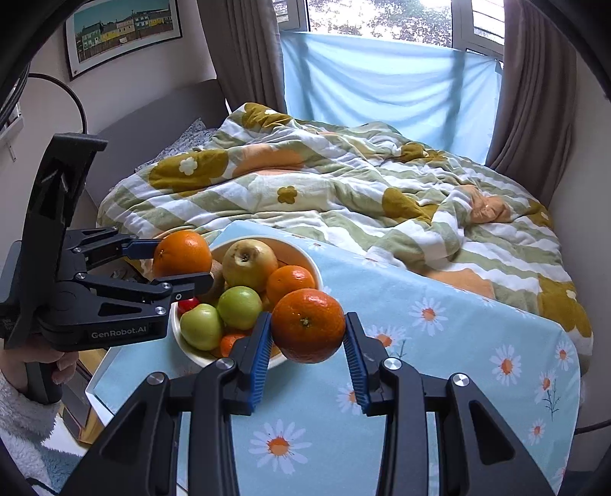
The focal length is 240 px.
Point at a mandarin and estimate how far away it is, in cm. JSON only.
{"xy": [308, 321], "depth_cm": 10.7}
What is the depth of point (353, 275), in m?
0.322
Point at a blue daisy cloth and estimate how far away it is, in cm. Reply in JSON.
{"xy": [308, 440], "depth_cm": 19.2}
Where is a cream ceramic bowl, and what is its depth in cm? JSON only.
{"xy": [289, 253], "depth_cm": 32.0}
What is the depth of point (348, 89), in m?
1.116
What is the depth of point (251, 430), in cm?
20.0
